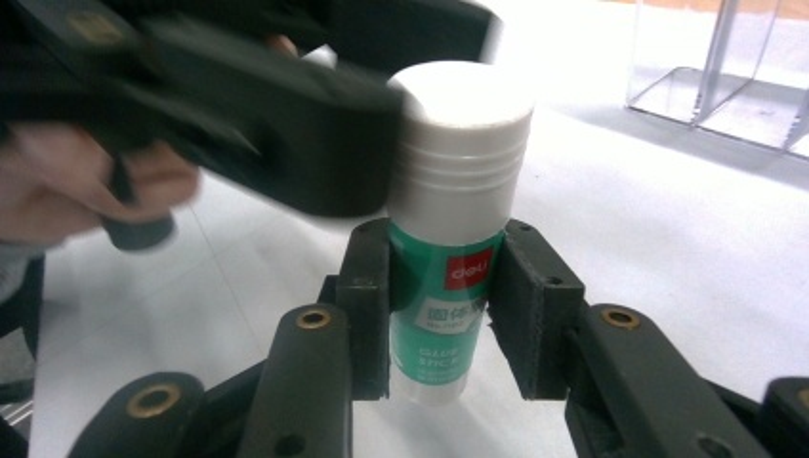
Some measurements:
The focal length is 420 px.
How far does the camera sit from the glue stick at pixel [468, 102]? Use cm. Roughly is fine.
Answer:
7 cm.
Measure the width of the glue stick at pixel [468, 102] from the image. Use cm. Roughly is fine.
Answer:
2 cm.
